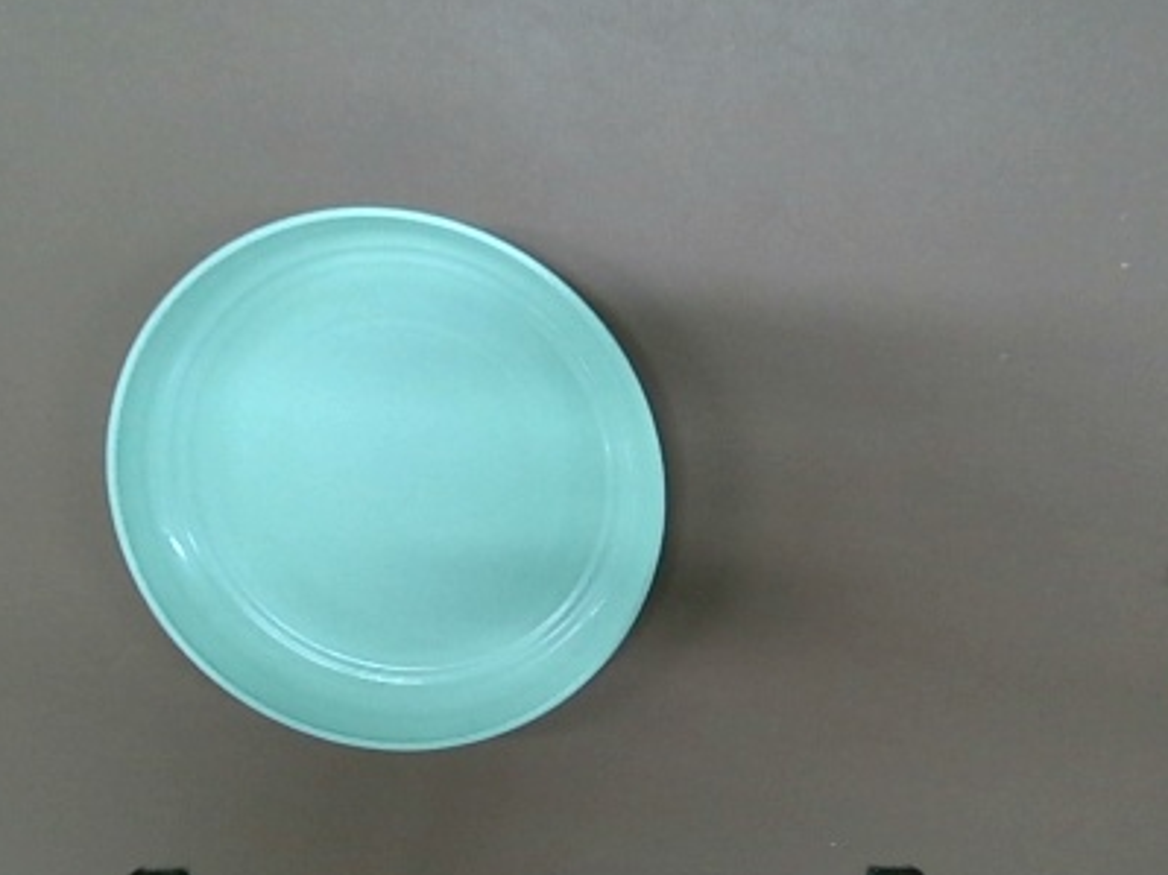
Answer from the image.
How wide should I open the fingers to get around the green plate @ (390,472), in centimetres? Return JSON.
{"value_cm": 19.5}
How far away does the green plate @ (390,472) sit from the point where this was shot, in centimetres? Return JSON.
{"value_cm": 41.4}
